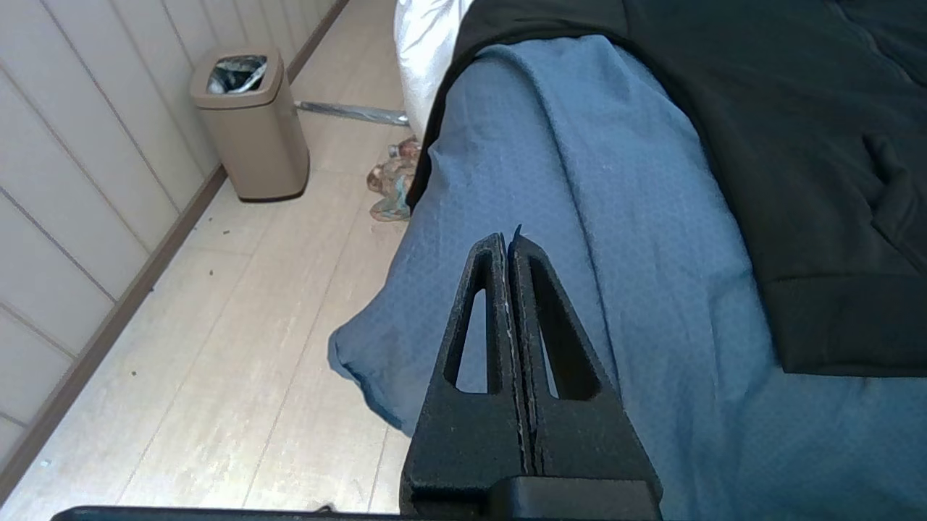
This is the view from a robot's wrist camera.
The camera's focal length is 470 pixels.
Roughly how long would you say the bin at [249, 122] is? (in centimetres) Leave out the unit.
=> 37.0
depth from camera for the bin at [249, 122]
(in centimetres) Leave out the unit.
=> 104.2
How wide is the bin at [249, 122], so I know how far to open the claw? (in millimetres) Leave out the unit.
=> 202
